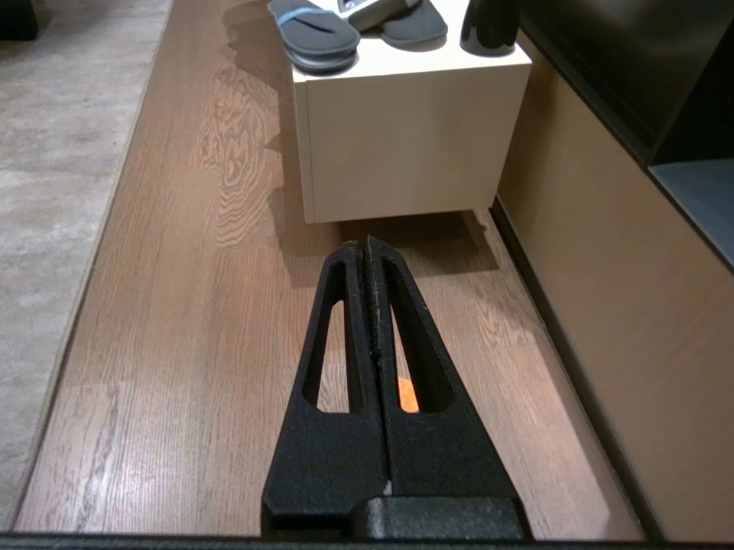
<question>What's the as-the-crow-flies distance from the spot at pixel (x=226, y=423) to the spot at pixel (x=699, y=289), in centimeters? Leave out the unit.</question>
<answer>69.5</answer>
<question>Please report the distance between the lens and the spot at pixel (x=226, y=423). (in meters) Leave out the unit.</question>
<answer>0.804</answer>
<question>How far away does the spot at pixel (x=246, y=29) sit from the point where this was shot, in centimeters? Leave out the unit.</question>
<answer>186.4</answer>
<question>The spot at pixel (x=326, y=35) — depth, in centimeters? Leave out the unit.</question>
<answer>79.8</answer>
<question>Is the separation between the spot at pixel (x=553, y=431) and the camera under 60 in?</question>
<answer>Yes</answer>
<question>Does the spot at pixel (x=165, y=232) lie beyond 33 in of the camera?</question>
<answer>Yes</answer>
